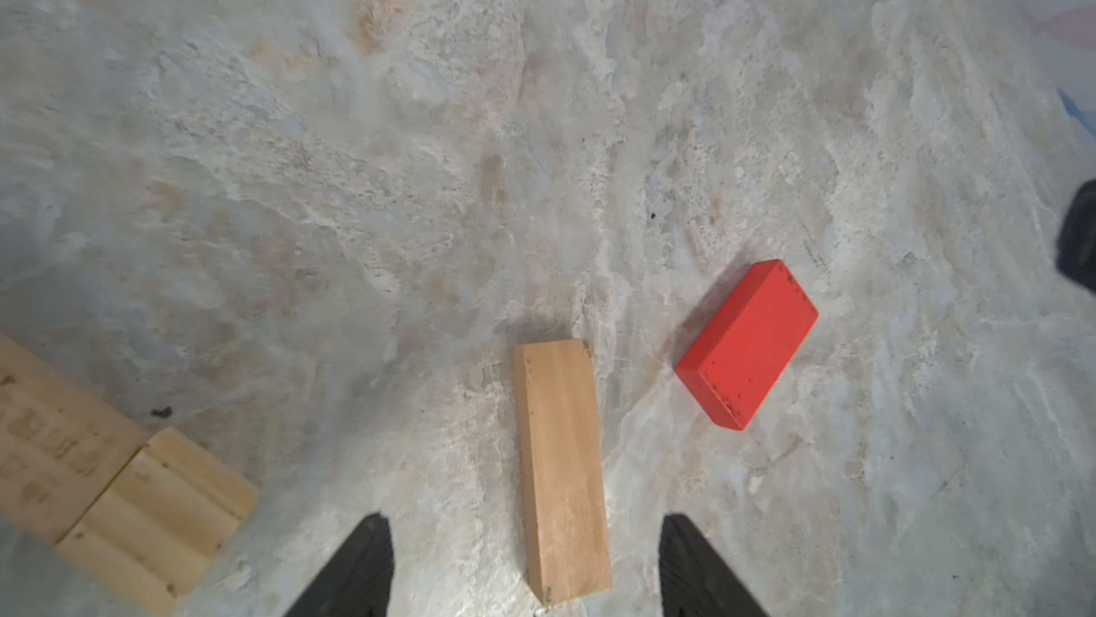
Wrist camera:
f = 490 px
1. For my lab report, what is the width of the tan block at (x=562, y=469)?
The real-world width of the tan block at (x=562, y=469) is close to 2.7 cm.
